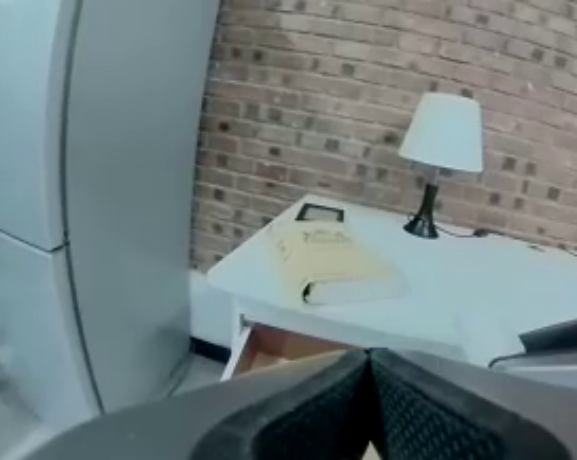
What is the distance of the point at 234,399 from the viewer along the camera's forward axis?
0.077 metres

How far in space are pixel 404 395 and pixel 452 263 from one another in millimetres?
667

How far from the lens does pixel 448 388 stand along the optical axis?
2.77 inches

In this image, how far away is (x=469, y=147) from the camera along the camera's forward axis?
2.140ft

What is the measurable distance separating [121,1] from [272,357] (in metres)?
0.795

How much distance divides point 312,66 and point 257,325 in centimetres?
76.1

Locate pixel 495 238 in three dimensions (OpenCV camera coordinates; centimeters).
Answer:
(62.5, 3.6, 84.7)

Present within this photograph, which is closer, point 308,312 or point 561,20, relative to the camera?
point 308,312

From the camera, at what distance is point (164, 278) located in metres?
1.040

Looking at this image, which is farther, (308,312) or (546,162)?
(546,162)

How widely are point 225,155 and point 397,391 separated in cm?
107.6

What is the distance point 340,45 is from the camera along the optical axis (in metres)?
0.871

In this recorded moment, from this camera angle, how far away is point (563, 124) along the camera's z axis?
2.408 ft

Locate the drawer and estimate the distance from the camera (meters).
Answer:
(283, 344), 0.634 meters

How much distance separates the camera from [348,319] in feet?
1.455

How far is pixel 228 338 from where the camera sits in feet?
4.139

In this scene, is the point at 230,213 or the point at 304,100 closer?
the point at 304,100

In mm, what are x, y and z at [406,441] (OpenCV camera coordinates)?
(31, 62, 80)
